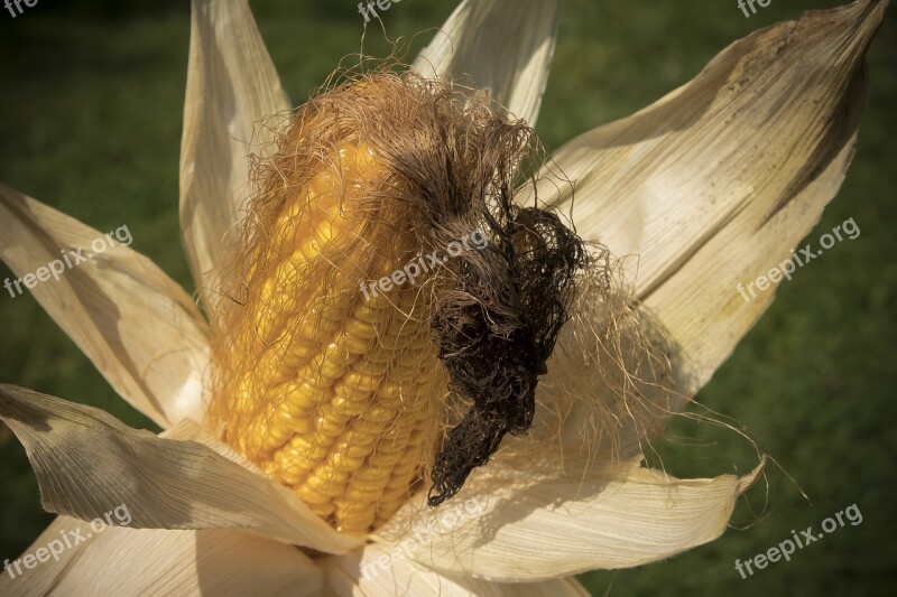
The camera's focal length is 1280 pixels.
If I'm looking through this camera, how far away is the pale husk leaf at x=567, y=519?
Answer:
approx. 31.7 centimeters
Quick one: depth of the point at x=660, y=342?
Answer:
approx. 34.7 centimeters
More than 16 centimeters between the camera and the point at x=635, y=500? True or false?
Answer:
true
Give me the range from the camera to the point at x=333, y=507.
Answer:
approx. 33.3 centimeters
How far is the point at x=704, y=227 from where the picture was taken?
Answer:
approx. 35.0 centimeters
